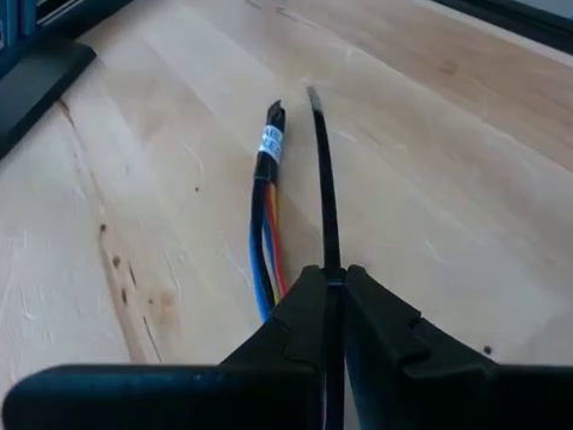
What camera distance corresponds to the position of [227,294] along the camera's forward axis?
164 mm

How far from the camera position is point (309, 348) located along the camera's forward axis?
6.1 centimetres

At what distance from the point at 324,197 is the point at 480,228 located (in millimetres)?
64

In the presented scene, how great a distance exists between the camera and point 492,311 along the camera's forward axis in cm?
12.8

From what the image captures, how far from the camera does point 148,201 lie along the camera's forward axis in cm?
20.9

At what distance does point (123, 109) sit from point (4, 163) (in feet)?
0.322

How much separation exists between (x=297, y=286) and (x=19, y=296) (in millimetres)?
183

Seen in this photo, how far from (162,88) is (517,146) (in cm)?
21.5

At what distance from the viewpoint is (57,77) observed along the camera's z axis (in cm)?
30.0

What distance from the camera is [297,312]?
0.075 m

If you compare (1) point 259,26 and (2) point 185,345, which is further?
(1) point 259,26

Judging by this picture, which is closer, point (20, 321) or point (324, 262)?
point (324, 262)

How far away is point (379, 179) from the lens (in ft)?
0.558

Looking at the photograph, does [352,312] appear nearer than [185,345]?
Yes

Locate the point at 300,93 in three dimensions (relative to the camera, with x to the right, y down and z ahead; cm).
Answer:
(0.8, -6.8, 21.6)

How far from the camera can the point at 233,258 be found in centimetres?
17.3

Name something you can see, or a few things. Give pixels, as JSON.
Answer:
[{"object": "thin black zip tie", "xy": [322, 179]}]

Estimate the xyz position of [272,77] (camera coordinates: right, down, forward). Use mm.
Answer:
(-8, -82, 232)
